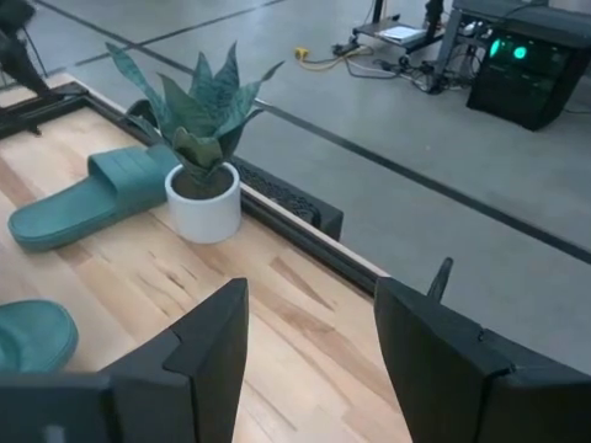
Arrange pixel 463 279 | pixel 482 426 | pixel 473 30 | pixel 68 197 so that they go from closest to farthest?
pixel 482 426
pixel 68 197
pixel 463 279
pixel 473 30

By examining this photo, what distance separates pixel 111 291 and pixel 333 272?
0.894ft

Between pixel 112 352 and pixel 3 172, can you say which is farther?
pixel 3 172

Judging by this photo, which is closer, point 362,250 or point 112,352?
point 112,352

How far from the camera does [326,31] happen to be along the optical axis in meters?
3.50

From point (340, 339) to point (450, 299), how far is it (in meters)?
1.21

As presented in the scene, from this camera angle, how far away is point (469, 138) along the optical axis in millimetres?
2348

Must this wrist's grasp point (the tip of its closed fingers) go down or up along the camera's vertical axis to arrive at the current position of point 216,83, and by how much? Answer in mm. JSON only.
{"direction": "up", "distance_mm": 188}

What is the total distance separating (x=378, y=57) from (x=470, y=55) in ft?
2.19

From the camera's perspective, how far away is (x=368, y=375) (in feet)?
1.35

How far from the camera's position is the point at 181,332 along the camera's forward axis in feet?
0.23

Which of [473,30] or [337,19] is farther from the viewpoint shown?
[337,19]

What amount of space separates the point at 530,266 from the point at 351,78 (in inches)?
70.60

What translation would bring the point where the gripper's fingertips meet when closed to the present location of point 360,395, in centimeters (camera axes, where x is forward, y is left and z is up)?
(28.7, -5.9, -15.3)

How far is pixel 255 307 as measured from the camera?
0.47 m

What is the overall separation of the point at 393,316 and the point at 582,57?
272.2cm

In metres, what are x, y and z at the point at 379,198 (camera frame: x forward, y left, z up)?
(1.925, -0.398, 0.108)

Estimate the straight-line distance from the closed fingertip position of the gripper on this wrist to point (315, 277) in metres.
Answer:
0.39

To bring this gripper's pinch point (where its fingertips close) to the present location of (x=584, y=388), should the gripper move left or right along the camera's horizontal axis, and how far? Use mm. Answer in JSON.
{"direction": "right", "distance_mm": 27}

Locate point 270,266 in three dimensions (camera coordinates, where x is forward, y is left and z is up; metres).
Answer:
(0.508, 0.033, -0.057)

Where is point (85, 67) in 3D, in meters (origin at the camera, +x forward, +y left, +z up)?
(2.848, 1.548, 1.139)

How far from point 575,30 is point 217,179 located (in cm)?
250.7

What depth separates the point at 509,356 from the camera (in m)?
0.07

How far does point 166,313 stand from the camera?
0.45 m

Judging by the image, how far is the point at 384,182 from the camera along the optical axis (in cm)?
201.3

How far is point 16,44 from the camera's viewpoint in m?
0.43

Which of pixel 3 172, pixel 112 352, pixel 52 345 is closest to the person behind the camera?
pixel 52 345
